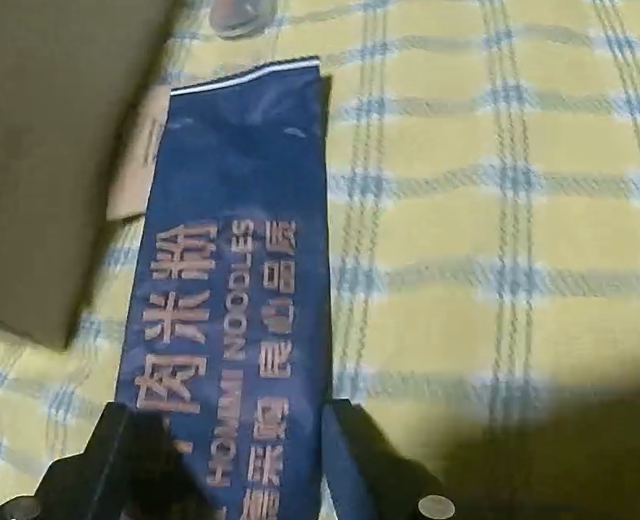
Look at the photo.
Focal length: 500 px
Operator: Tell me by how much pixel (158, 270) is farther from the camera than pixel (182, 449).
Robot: Approximately 2.6 cm
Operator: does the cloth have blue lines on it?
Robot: Yes, blue lines run across the cloth.
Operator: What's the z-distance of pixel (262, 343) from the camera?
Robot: Approximately 12.3 cm
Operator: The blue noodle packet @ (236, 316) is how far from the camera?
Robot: Approximately 12.6 cm
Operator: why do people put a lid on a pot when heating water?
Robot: The lid keeps heat in, so the water boils faster.
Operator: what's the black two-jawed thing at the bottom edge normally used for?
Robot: It's a gripper, used for grasping and picking up objects.
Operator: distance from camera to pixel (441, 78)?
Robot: Approximately 15.8 cm
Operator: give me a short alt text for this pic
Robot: Blue noodle packet on checked cloth
